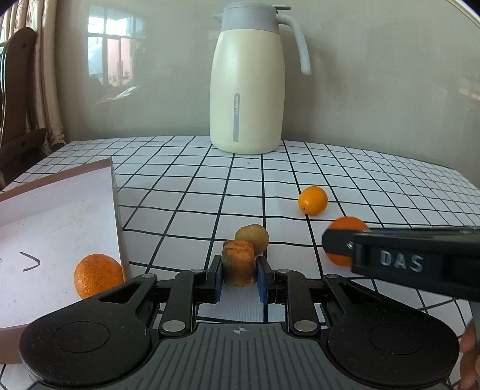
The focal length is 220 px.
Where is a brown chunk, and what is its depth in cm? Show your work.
Location: (239, 264)
Edges: (238, 240), (240, 286)
Span in pixels = sqrt((240 - 238)**2 + (286 - 240)**2) = 46 px
Real span ~ 3.0 cm
Depth = focal length * real span / span in pixels = 220 * 3.0 / 46 = 14.3 cm
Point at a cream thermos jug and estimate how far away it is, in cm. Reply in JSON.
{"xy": [247, 83], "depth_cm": 31.0}
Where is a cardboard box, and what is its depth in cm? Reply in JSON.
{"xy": [59, 218], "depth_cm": 20.6}
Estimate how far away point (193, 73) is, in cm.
42.5
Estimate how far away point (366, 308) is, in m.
0.06
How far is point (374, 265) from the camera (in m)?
0.08
